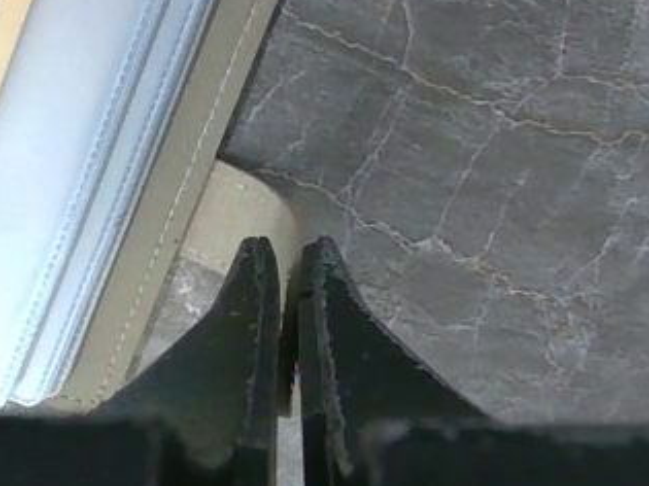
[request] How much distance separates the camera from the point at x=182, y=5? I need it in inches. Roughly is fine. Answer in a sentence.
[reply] From the lens, the point at x=182, y=5 is about 6 in away.
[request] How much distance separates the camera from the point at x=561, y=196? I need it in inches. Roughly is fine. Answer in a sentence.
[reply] From the lens, the point at x=561, y=196 is about 7 in away.
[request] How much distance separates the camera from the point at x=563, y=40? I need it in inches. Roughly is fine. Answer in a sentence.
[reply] From the lens, the point at x=563, y=40 is about 7 in away.
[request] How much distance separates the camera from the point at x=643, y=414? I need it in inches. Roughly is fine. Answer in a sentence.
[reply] From the lens, the point at x=643, y=414 is about 8 in away.
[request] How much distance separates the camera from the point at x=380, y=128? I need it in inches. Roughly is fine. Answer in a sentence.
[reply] From the lens, the point at x=380, y=128 is about 7 in away.
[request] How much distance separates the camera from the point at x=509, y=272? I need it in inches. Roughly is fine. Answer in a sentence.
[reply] From the lens, the point at x=509, y=272 is about 8 in away.
